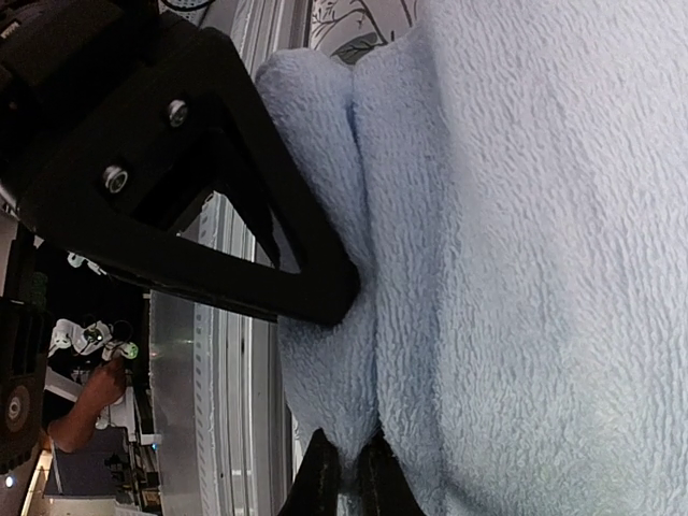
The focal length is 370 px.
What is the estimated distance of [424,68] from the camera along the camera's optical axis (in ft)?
0.277

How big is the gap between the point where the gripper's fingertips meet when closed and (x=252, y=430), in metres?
0.110

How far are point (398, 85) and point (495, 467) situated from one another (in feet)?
0.314

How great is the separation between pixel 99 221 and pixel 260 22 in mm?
253

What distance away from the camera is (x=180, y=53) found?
72 mm

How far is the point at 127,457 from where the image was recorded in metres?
2.541

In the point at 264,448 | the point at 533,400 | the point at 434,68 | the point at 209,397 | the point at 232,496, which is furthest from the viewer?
the point at 209,397

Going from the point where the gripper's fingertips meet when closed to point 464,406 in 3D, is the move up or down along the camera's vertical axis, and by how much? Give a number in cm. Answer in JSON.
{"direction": "up", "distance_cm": 2.0}

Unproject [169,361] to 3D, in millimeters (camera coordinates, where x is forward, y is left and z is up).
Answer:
(392, 211, -127)

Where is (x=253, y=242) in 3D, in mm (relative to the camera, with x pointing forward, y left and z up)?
(198, 51, 7)

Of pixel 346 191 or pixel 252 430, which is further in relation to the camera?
pixel 252 430

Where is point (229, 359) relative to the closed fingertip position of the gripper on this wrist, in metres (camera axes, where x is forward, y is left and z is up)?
(0.119, 0.073, -0.012)

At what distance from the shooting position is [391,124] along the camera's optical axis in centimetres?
8.9

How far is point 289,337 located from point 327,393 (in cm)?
2.0

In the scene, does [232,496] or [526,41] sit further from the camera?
[232,496]

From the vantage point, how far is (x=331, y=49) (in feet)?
0.485

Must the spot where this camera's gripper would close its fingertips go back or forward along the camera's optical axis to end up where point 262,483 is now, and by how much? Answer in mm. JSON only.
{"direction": "forward", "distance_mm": 83}

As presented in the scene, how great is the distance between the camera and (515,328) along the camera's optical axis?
65 millimetres

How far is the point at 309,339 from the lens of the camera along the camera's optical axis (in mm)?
98

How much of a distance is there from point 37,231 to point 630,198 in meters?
0.117

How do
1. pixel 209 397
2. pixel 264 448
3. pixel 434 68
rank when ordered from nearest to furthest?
1. pixel 434 68
2. pixel 264 448
3. pixel 209 397

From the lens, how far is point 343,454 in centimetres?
8.2

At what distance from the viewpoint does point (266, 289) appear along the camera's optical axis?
0.084 metres

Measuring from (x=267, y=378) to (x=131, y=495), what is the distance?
11.937 ft

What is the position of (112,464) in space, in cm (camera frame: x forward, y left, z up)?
(253.8, 216.9, -194.6)

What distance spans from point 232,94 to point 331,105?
0.093 ft

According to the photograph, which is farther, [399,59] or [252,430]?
[252,430]
